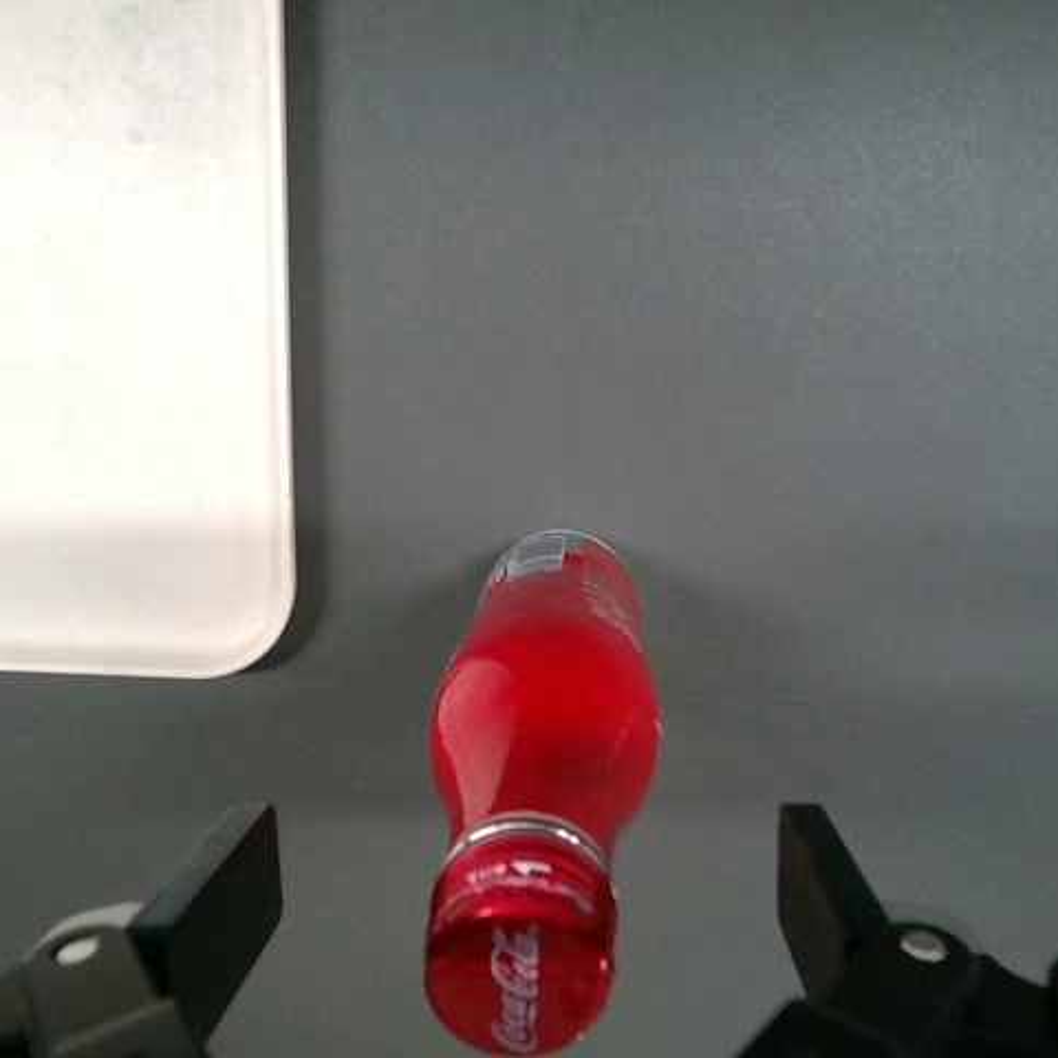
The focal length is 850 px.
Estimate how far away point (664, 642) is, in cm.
29.9
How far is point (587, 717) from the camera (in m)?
0.162
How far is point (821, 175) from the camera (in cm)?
27.0
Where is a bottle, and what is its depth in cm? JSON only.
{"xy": [545, 728], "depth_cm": 15.6}
